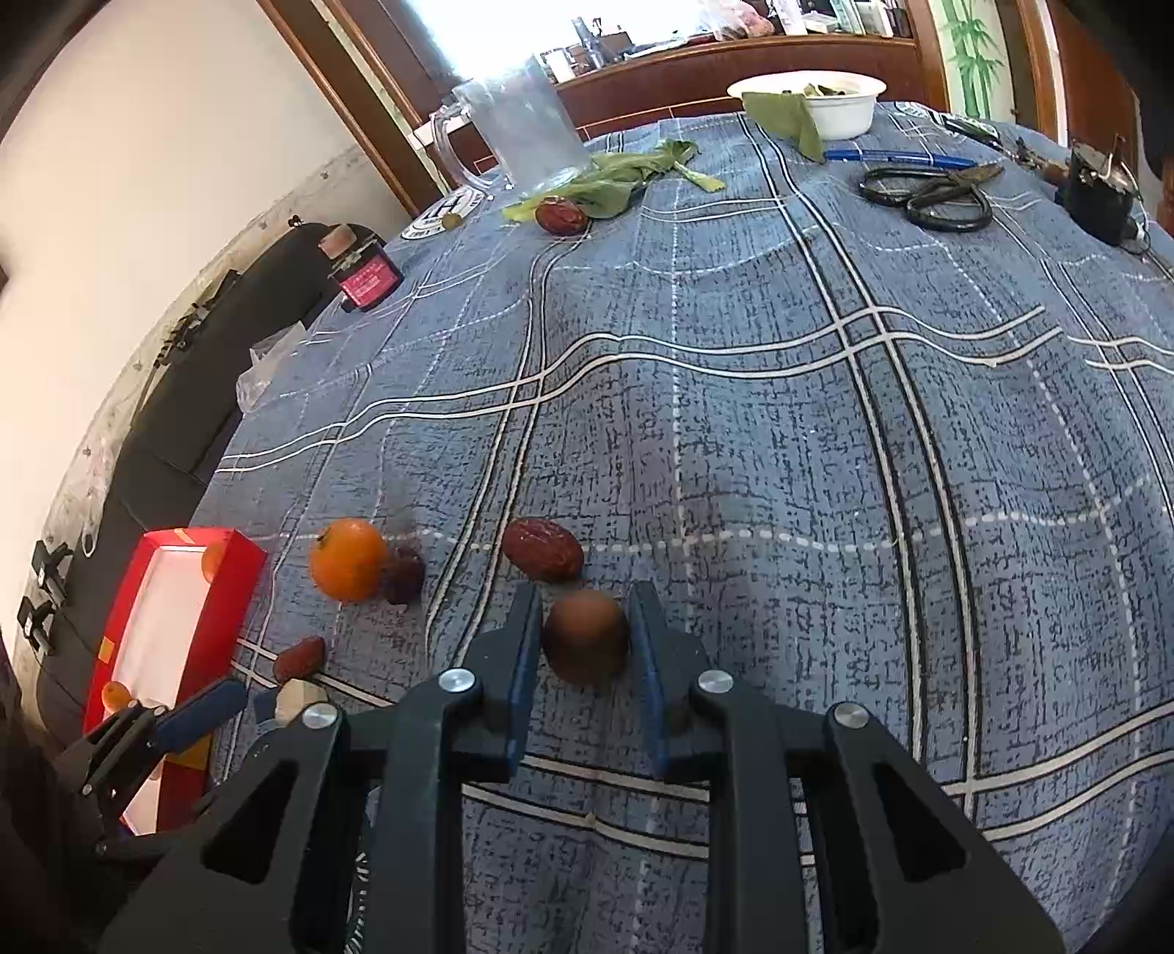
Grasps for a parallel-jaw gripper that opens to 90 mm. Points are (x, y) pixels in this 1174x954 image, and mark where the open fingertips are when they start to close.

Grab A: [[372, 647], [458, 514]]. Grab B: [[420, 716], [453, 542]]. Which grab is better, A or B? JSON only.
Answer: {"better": "A", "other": "slips"}

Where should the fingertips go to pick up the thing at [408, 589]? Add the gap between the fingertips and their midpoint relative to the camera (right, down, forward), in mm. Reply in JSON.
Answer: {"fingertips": [[410, 639], [421, 512]], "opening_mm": 55, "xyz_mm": [-64, 33, 163]}

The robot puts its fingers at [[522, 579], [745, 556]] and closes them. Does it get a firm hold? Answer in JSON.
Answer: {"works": false, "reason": "finger_hits_object"}

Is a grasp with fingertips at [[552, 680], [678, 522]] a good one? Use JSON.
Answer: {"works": false, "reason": "misses"}

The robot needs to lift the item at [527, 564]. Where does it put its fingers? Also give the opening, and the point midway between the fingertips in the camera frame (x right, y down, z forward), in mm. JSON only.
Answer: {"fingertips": [[541, 614], [557, 501]], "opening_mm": 40, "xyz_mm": [-10, 23, 144]}

